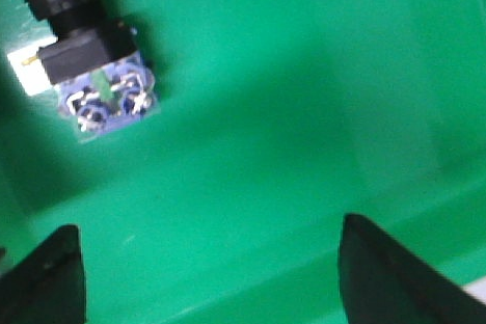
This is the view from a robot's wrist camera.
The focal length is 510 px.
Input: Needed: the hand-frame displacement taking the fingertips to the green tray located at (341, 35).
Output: 5 centimeters right, then 3 centimeters up, then 13 centimeters forward
